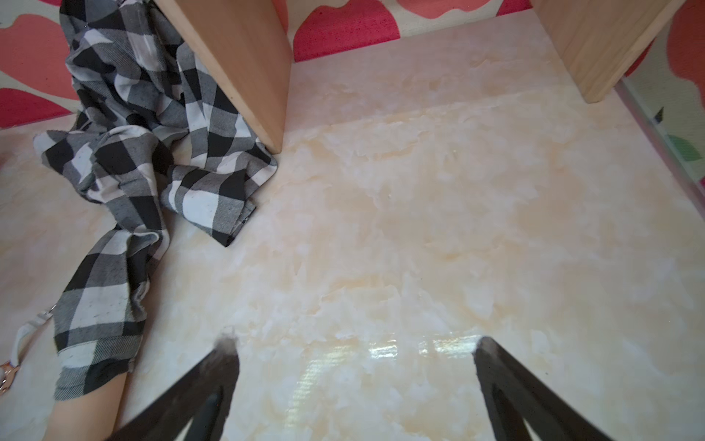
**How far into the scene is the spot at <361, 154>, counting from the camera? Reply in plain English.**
By my estimate, the spot at <361, 154> is 316 millimeters from the camera.

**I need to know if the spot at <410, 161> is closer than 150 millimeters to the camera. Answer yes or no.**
No.

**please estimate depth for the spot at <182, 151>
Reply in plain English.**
The depth of the spot at <182, 151> is 377 millimeters.

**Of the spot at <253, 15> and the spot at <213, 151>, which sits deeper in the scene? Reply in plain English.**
Seen from the camera, of the spot at <253, 15> and the spot at <213, 151> the further one is the spot at <213, 151>.

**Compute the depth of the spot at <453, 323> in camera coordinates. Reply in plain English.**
Looking through the camera, the spot at <453, 323> is about 224 millimeters away.

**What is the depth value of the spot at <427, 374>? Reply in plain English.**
The estimated depth of the spot at <427, 374> from the camera is 212 millimeters.

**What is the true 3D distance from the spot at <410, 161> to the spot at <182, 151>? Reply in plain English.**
A straight line from the spot at <410, 161> to the spot at <182, 151> would be 340 millimeters long.

